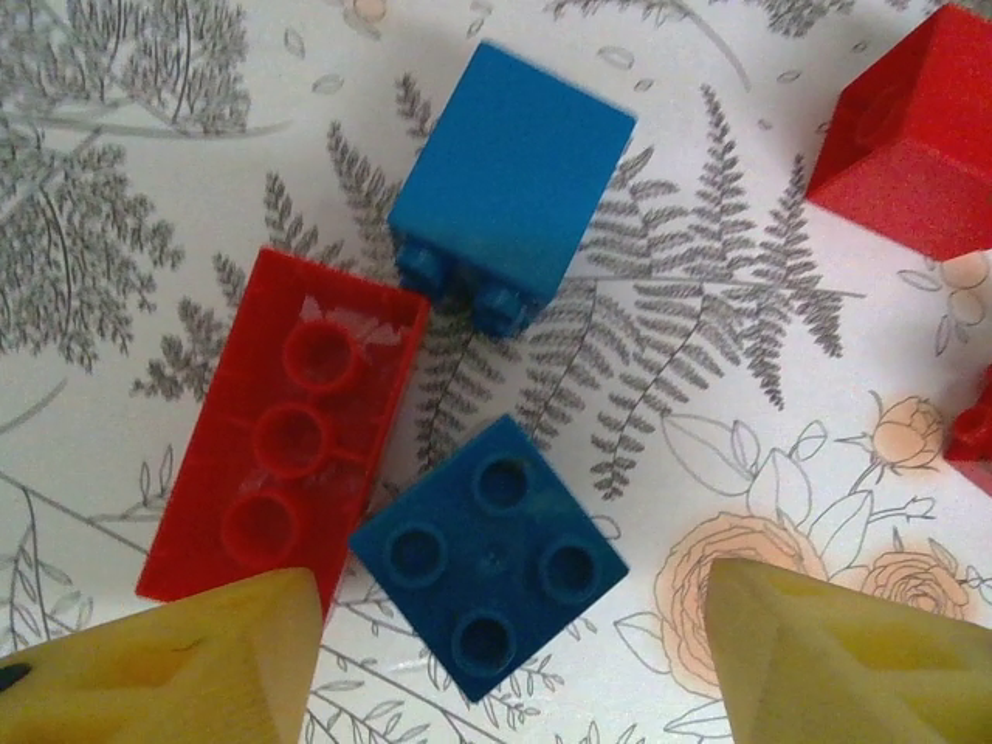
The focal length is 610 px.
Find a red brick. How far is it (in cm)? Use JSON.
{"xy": [287, 425], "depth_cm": 10.9}
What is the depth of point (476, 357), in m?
0.133
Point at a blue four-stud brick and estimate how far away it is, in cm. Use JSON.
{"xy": [490, 557], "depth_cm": 9.0}
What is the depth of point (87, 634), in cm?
7.1
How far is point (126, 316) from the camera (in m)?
0.126
